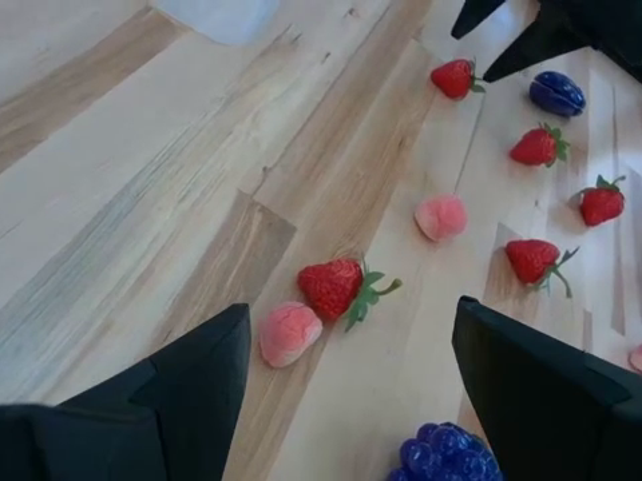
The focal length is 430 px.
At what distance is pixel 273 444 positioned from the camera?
19.4 centimetres

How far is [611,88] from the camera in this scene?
572 millimetres

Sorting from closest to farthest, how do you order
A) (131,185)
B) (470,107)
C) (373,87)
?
(131,185)
(373,87)
(470,107)

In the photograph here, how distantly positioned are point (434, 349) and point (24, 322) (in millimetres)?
209

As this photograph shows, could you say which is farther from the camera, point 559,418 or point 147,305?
point 147,305

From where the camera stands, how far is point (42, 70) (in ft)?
0.744

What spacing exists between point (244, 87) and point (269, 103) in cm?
1.9

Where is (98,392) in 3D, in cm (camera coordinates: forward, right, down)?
(6.2, -3.3, 2.2)

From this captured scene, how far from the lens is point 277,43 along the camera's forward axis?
0.322 m

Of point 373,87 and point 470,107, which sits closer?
point 373,87

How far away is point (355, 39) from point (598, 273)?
28.4cm

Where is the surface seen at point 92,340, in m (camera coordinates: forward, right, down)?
(0.181, -0.097, 0.043)

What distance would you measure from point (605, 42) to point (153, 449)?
0.342 metres

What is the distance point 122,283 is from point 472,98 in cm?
35.0

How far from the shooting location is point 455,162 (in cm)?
35.1

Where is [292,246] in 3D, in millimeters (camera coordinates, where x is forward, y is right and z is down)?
(247, -17, 4)

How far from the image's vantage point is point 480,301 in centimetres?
29.2

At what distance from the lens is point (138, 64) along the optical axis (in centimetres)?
25.6

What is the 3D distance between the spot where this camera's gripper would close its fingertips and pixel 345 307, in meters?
0.116

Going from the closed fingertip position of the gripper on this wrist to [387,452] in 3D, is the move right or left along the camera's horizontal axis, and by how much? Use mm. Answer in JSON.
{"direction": "right", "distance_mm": 26}

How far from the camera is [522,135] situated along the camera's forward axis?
1.363 feet

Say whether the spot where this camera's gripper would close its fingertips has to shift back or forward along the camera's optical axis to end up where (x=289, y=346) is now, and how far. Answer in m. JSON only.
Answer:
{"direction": "forward", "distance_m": 0.089}

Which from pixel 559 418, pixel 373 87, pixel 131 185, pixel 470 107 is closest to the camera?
pixel 559 418

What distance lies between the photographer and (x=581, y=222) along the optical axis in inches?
15.43

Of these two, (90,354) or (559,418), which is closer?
(559,418)

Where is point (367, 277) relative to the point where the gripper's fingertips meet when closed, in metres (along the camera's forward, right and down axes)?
(0.125, 0.018, 0.000)

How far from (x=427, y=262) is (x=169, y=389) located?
243 mm
